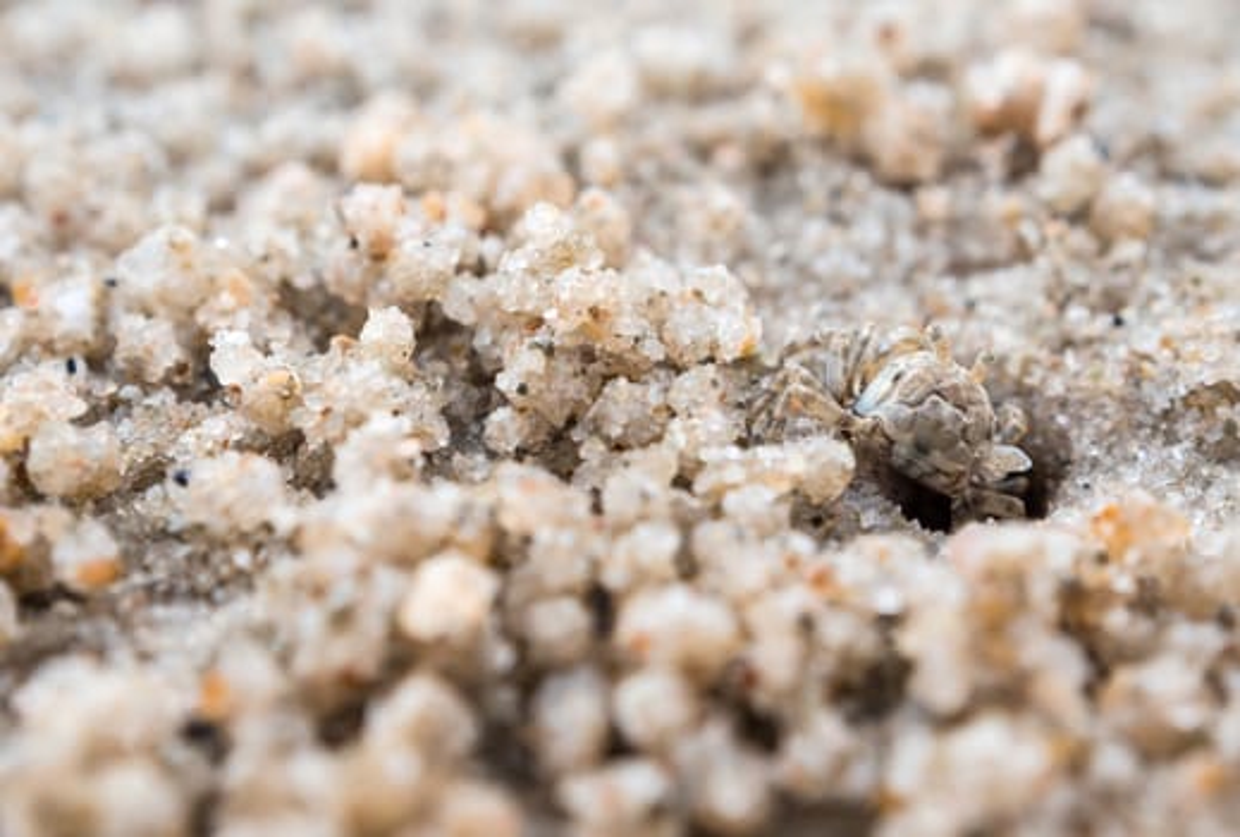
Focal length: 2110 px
(1) From this vantage point, how far off is the small crab? A rough figure will do.
Solution: 9 centimeters
